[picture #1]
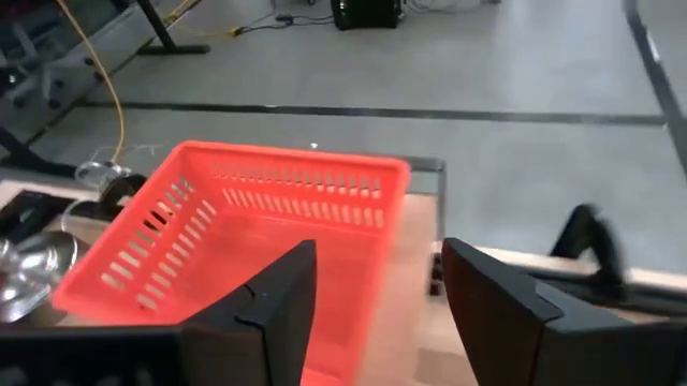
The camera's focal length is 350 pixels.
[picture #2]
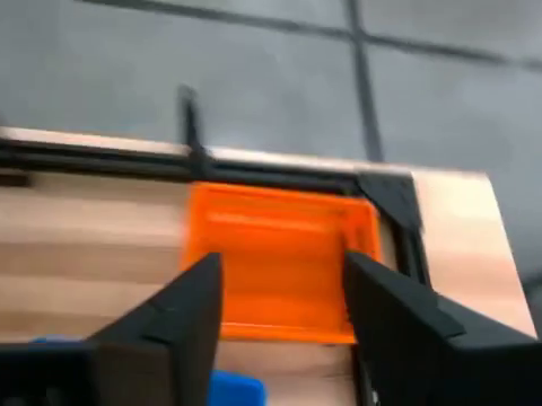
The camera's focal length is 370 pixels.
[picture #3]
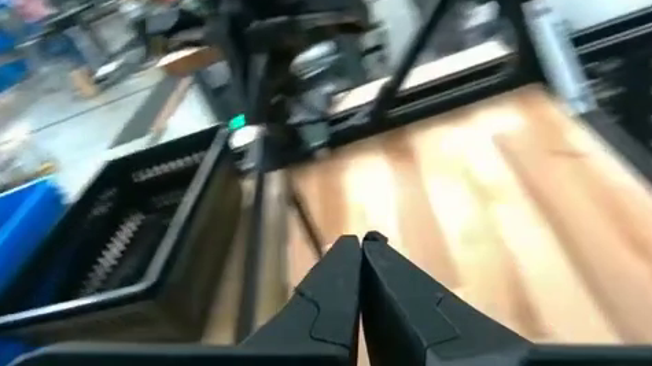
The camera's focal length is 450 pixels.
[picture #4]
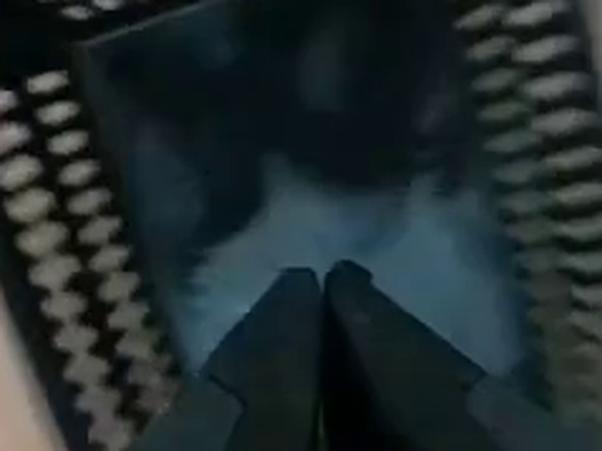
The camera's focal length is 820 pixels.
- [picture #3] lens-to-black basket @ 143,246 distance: 0.3 metres
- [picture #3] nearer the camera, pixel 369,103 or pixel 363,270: pixel 363,270
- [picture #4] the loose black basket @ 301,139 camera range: 0.2 metres
